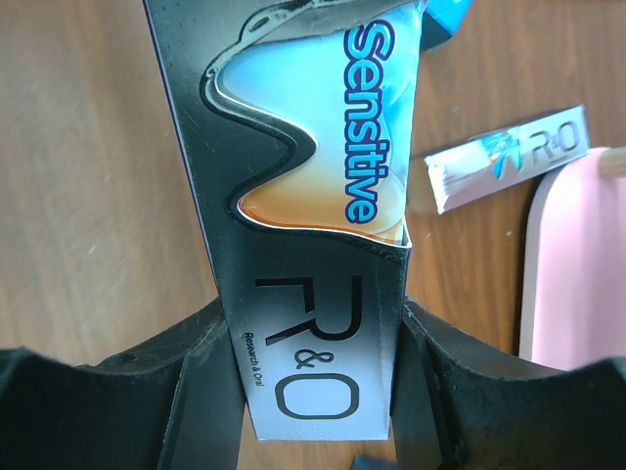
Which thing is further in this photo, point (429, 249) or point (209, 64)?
point (429, 249)

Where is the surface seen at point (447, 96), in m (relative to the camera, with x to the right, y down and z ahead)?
(0.115, -0.131, 0.347)

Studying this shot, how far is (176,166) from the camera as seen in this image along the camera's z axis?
0.268m

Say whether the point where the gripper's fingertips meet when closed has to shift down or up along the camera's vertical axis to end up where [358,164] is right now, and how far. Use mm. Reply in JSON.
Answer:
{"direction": "up", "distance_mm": 34}

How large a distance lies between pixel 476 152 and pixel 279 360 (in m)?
0.268

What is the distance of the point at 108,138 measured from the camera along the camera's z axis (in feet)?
0.823

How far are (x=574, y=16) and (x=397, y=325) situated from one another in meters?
0.466

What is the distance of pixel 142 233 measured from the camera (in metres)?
0.262

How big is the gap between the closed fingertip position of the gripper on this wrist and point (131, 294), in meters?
0.172

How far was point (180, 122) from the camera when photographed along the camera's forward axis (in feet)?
0.249

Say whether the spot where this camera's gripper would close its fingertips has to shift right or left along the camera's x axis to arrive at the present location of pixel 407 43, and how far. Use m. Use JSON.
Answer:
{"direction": "right", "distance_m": 0.017}

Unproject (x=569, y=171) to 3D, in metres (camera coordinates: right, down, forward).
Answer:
(0.242, -0.067, 0.370)

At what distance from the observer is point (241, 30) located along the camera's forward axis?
0.224 ft

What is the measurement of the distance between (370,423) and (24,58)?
0.286 meters

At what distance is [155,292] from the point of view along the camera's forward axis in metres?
0.268

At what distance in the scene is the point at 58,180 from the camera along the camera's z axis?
0.242m

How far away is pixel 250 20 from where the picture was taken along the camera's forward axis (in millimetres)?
67

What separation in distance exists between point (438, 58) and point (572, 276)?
0.250m

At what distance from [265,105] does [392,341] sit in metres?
0.057

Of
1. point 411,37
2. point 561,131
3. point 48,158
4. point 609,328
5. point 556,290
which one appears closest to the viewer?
point 411,37

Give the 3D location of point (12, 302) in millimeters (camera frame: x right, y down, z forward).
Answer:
(-193, 38, 237)

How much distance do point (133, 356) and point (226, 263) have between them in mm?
28

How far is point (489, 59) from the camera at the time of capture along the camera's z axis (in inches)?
14.28

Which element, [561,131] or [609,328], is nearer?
[561,131]

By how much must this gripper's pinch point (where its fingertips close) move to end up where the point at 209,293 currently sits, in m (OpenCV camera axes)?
(-0.080, 0.020, 0.132)

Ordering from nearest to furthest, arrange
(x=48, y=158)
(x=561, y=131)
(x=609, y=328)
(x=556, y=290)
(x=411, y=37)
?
(x=411, y=37) → (x=48, y=158) → (x=561, y=131) → (x=556, y=290) → (x=609, y=328)

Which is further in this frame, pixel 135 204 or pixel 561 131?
pixel 561 131
